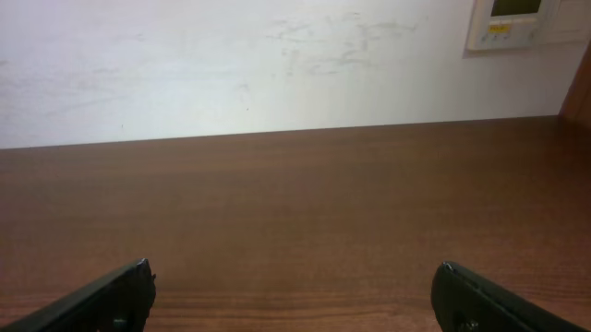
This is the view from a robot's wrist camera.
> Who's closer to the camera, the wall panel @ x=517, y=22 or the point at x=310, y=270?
The point at x=310, y=270.
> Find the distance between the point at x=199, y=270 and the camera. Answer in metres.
0.318 metres.
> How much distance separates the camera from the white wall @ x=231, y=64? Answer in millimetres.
571 millimetres.
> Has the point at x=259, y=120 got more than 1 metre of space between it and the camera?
No.
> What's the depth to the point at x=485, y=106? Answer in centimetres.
60.7 centimetres.
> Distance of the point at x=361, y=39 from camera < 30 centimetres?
No.
